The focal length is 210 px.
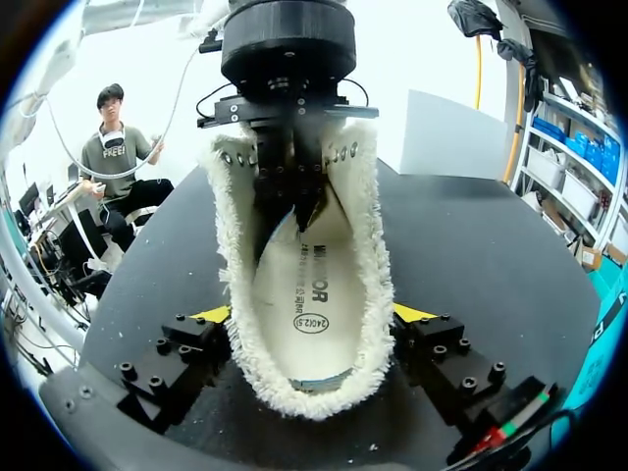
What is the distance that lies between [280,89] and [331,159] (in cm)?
6.6

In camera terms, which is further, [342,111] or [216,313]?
[342,111]

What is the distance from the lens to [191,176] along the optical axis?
1.117 feet

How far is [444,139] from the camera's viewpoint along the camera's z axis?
10.75 inches

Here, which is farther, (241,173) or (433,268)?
(433,268)

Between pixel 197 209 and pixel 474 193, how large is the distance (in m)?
0.417

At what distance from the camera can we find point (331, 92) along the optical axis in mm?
123

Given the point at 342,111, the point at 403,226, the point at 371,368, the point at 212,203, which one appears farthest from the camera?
the point at 212,203

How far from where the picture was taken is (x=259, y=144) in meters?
0.140

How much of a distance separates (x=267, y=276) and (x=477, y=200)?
0.316m

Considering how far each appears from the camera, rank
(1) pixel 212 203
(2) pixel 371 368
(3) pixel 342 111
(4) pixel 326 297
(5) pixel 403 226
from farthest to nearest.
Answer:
(1) pixel 212 203
(5) pixel 403 226
(3) pixel 342 111
(4) pixel 326 297
(2) pixel 371 368

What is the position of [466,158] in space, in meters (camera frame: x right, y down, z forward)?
(0.288, -0.144, 0.297)

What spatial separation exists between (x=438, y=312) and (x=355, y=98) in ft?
1.575

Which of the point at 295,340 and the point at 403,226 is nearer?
the point at 295,340

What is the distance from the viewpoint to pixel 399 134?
0.910ft

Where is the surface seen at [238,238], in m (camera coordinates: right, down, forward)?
(-0.035, 0.002, 0.091)

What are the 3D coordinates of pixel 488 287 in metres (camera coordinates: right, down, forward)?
(0.148, 0.046, 0.126)

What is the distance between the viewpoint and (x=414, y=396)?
7.6 centimetres

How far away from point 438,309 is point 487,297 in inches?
2.13

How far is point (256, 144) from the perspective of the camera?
141mm

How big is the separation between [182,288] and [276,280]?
8.5 centimetres

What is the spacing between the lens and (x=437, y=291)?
5.19 inches

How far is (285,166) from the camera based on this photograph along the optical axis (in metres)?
0.149
